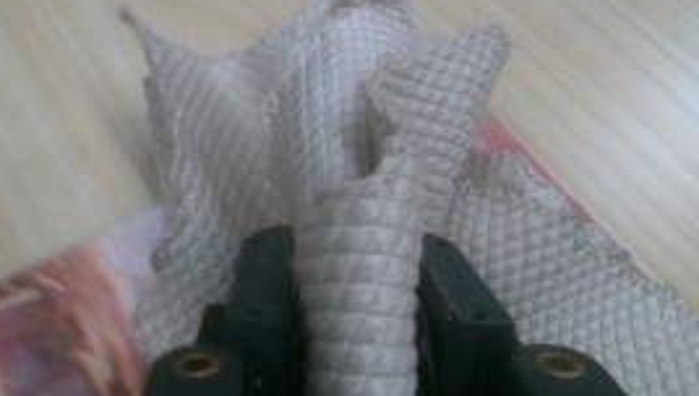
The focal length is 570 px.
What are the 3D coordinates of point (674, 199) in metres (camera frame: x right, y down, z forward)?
(0.083, 0.001, 0.156)

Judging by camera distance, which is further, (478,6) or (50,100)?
(478,6)

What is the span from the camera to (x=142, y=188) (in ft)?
0.41

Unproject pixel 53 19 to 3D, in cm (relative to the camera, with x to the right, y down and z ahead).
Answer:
(-7.8, -4.7, 14.5)

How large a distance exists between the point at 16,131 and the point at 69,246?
34mm

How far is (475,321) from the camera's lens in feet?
0.23

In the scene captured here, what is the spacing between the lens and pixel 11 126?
0.416 feet

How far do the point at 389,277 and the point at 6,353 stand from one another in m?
0.07

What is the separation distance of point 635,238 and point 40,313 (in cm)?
13.7

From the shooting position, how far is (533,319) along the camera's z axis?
0.10m

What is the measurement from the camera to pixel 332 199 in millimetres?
77

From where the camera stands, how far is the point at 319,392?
0.239 feet

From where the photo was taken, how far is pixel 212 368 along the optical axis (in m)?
0.07

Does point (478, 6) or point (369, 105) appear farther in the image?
point (478, 6)

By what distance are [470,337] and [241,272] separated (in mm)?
33

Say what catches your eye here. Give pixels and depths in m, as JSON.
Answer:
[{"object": "quilted grey cloth", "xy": [366, 121], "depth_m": 0.099}]

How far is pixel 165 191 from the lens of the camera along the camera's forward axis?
0.10 m

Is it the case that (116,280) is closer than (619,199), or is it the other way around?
(116,280)
